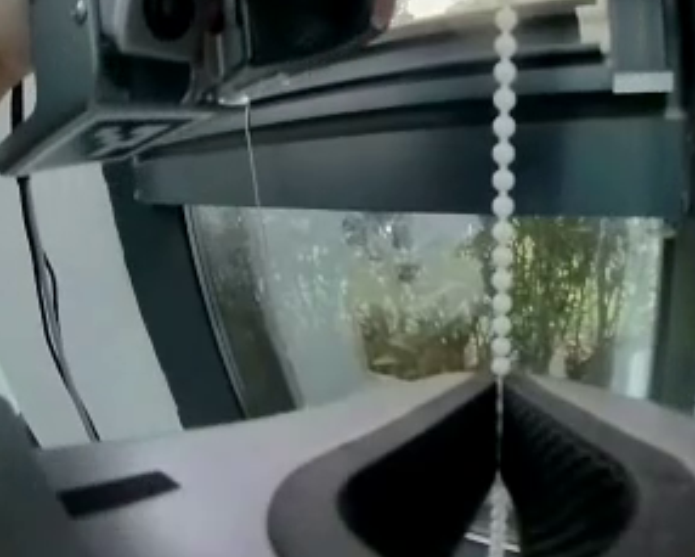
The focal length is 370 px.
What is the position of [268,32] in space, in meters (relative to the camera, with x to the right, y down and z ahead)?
(-0.030, -0.072, 0.103)

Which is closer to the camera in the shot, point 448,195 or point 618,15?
point 618,15

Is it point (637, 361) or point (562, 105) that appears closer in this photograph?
point (562, 105)

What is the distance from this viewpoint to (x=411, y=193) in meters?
0.26

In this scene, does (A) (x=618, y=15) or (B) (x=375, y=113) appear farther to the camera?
(B) (x=375, y=113)

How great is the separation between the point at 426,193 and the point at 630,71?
0.513 feet

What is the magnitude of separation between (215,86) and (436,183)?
162 mm

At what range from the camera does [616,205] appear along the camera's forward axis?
167 millimetres

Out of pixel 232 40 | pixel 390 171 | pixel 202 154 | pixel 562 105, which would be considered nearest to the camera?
pixel 232 40

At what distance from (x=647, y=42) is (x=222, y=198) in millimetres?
414

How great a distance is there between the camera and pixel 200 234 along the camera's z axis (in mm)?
685

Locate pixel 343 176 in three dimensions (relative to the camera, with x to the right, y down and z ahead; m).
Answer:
(-0.005, -0.080, 0.294)

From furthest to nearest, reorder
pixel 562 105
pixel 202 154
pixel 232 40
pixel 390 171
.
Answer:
pixel 202 154 > pixel 390 171 > pixel 562 105 > pixel 232 40

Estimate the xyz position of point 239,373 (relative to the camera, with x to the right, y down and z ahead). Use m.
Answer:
(-0.228, 0.196, 0.827)

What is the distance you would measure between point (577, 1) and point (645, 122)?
0.264 ft

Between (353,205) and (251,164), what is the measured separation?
12.5cm

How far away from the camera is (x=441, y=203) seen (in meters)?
0.25

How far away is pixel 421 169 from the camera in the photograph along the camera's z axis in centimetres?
24.6

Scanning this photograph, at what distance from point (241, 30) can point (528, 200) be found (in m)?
0.18

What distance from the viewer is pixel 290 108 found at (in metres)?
0.29

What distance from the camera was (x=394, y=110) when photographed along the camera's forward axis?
0.790 feet

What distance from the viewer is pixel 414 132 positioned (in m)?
0.24

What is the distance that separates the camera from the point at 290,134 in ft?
1.03
